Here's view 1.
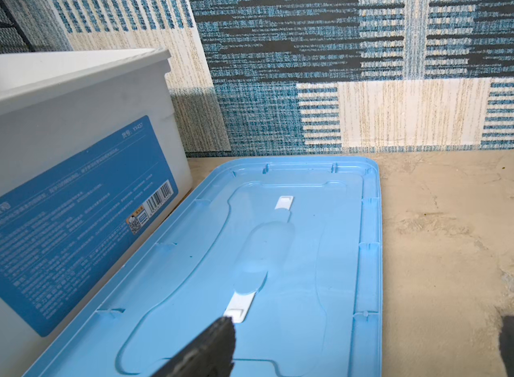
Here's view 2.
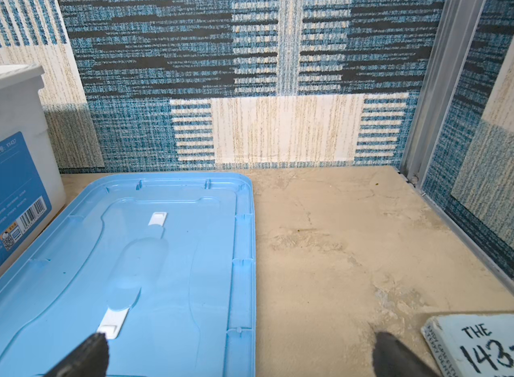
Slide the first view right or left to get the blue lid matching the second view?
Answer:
left
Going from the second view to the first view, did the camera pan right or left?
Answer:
left
